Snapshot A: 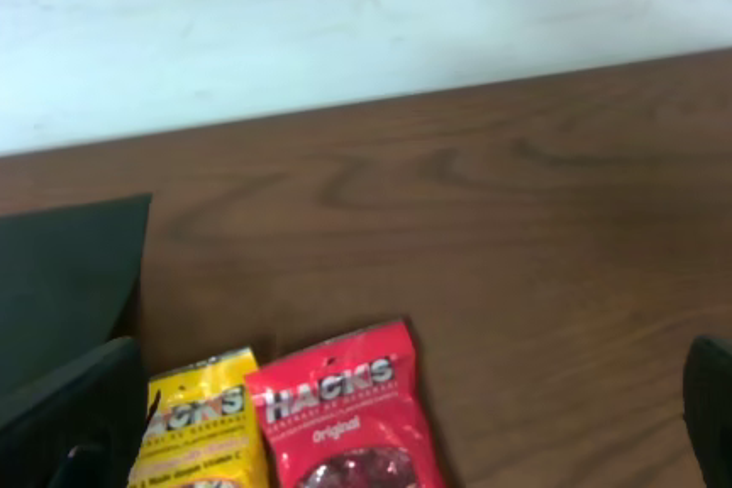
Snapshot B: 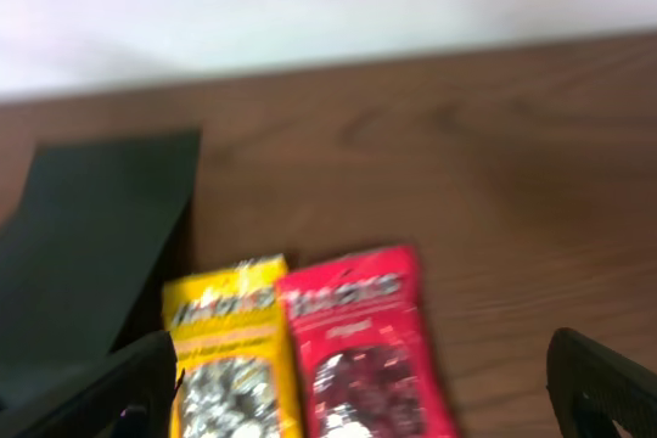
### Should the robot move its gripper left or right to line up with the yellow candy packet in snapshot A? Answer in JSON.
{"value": "left"}

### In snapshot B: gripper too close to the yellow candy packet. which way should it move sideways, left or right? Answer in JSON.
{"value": "right"}

